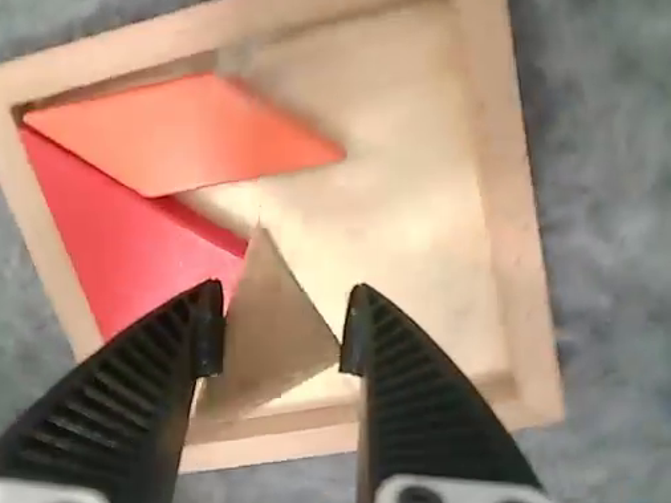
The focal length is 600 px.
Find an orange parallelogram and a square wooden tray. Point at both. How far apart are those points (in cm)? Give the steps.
Orange parallelogram: pixel (182, 133), depth ≈ 14.2 cm
Square wooden tray: pixel (505, 128), depth ≈ 13.1 cm
Gap across the image ≈ 7.1 cm
Depth gap = 14.2 - 13.1 = 1.1 cm
Distance = sqrt(gap across the image^2 + depth gap^2) = sqrt(7.1^2 + 1.1^2) = 7.2 cm
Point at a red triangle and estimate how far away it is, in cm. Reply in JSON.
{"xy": [121, 242], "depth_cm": 15.4}
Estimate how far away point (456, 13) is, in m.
0.126
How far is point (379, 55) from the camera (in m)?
0.136
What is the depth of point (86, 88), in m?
0.143
